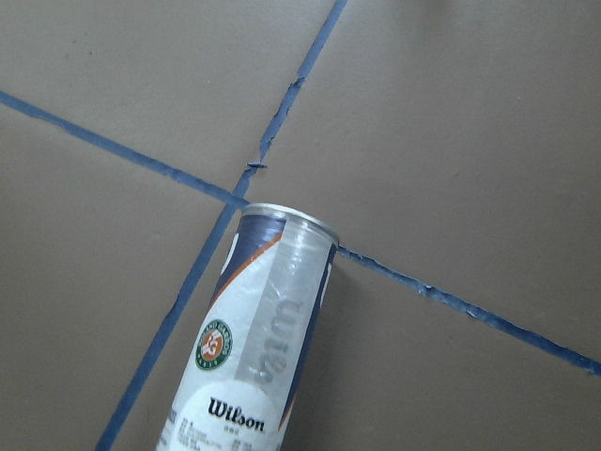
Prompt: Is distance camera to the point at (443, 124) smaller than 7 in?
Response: No.

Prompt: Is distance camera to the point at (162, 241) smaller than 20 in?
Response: Yes.

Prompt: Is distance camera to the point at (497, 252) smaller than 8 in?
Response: No.

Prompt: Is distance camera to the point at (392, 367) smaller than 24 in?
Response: Yes.

